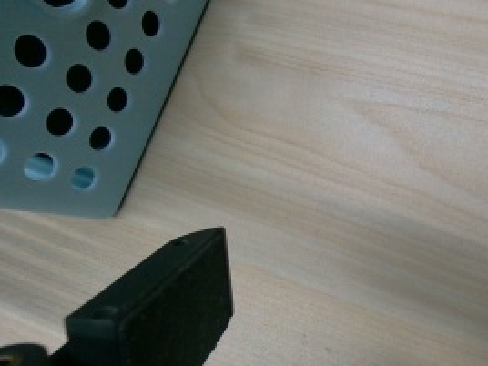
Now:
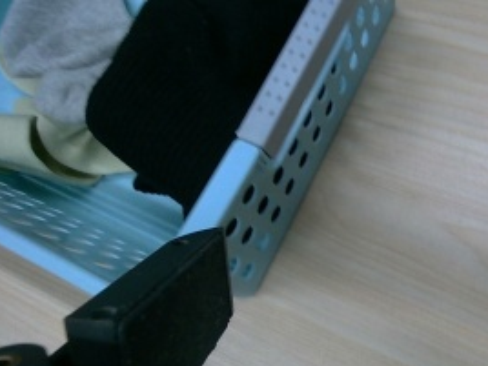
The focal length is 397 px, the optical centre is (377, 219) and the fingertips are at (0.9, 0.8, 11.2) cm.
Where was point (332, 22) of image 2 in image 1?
out of view
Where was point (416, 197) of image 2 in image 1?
[316, 71]
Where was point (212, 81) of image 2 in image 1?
out of view
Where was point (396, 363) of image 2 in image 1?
[294, 284]
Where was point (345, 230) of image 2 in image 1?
[226, 122]
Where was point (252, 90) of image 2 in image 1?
out of view
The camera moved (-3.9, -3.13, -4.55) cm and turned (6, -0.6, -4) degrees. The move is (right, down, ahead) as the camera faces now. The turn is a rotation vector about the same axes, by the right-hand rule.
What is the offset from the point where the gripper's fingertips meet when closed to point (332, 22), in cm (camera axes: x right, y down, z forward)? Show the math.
Match in image 1: out of view, so can't triangulate
Estimated depth ≈ 14.2 cm
Right of the camera = (x - centre x) × depth / focal length = (332 - 377) × 14.2 / 397 = -1.6 cm
Down from the camera = (y - centre y) × depth / focal length = (22 - 219) × 14.2 / 397 = -7.0 cm
From the fingertips = (right, down, depth) - fingertips = (-1.6, -7.0, 14.2) - (0.9, 0.8, 11.2) = (-2.5, -7.8, 3.0) cm
Would closing now pinch that exact spot? no
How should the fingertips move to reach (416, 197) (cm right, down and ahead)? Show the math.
Match in image 1: (316, 71)
Lens distortion: small
Corrected for the turn = (316, 71) rotated by (-6, 0.6, 4) degrees = (331, 113)
Shift in x = 331 - 416 = -85 px
Pixels from centre = 331 - 377 = -46 px
Depth = (focal length × move right - pixels from centre × move ahead) / shift = (397 × (-3.9) - (-46) × (-4.55)) / (-85) = (-1548.3 - 209.3) / (-85) = -1757.6 / (-85) = 20.7 cm
Right of the camera = (x - centre x) × depth / focal length = (416 - 377) × 20.7 / 397 = 2.0 cm
Down from the camera = (y - centre y) × depth / focal length = (197 - 219) × 20.7 / 397 = -1.1 cm
From the fingertips = (right, down, depth) - fingertips = (2.0, -1.1, 20.7) - (0.9, 0.8, 11.2) = (1.1, -1.9, 9.5) cm
Would closing now pinch that exact spot? no
